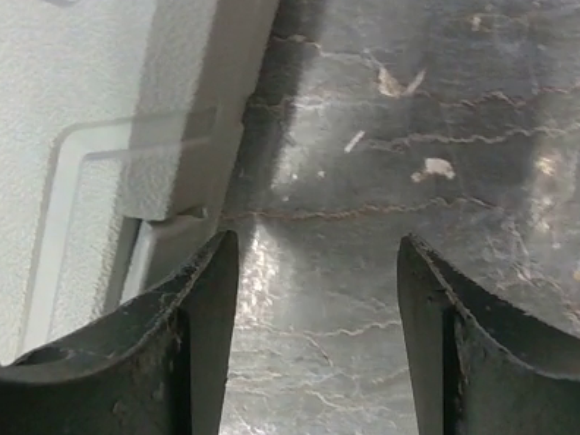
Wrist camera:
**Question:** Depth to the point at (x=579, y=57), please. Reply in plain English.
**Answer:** Around 131 mm.

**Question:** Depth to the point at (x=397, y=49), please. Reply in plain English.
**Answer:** Around 142 mm.

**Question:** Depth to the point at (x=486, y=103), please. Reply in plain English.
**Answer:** Around 140 mm.

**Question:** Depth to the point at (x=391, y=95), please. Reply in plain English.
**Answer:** Around 146 mm.

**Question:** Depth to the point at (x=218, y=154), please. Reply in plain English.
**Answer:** Around 139 mm.

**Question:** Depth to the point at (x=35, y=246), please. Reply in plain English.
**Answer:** Around 130 mm.

